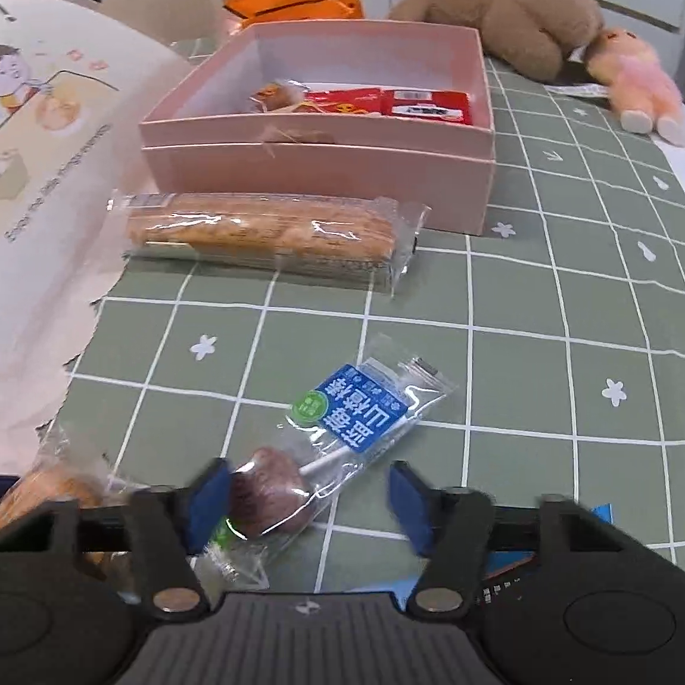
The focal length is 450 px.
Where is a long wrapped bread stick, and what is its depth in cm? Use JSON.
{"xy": [261, 234], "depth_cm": 21.3}
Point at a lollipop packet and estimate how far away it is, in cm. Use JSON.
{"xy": [345, 439], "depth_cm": 17.0}
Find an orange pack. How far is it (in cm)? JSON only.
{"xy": [296, 5], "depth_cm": 36.2}
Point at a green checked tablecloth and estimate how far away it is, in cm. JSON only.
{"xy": [570, 319], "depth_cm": 19.5}
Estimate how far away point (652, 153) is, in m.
0.265
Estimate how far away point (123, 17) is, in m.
0.887
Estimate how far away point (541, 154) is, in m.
0.268
